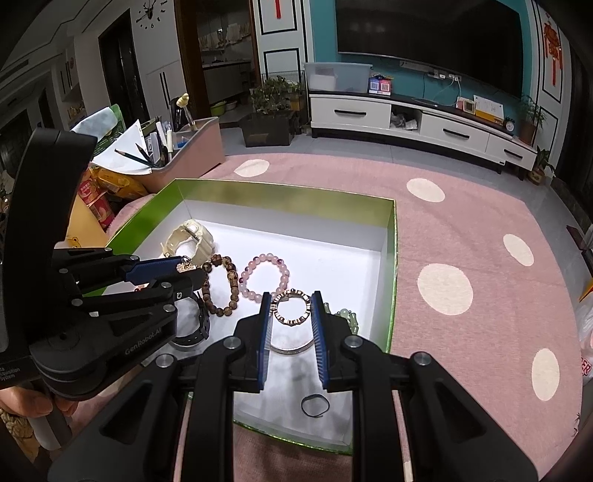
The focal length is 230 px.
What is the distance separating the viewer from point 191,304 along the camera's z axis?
219 millimetres

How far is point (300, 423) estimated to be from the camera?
0.438 feet

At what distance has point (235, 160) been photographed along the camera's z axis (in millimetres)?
466

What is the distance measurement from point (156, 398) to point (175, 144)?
18.47 inches

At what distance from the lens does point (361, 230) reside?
23.8 centimetres

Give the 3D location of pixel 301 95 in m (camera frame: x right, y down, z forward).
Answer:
(0.065, -1.200, 1.612)

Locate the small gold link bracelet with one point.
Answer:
(291, 307)

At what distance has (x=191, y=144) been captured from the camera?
376 mm

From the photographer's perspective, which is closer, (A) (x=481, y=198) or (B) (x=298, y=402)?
(B) (x=298, y=402)

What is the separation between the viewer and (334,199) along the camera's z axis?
222mm

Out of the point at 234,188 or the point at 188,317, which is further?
the point at 234,188

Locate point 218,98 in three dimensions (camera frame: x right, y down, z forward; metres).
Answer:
(-1.039, -1.988, 2.619)

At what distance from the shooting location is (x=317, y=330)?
3.67 inches

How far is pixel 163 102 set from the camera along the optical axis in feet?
6.821

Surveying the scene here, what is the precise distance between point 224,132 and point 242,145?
1.929 ft

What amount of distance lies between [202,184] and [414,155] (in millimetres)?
1648

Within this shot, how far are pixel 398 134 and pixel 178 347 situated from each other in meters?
1.806

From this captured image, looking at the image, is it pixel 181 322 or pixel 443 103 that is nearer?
pixel 181 322
